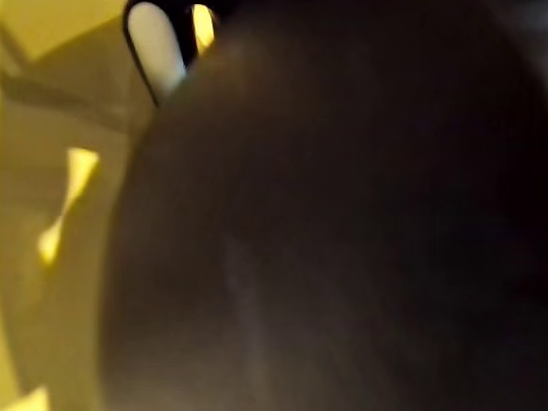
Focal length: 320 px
Please give distance of the surface at [85, 260] from the surface at [361, 227]. [mm] Answer in JSON.
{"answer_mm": 72}
quick q: the surface at [85, 260] under 200 mm from the cam? Answer in JSON.
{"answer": true}
Quick one: depth of the surface at [92, 105] (mm)? Answer in JSON.
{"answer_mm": 92}
is the surface at [59, 87] more distant from the lens than the surface at [268, 121]
Answer in JSON.
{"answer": true}
Does the surface at [100, 52] or the surface at [219, 126] sit farther from the camera? Answer in JSON.
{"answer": "surface at [100, 52]"}
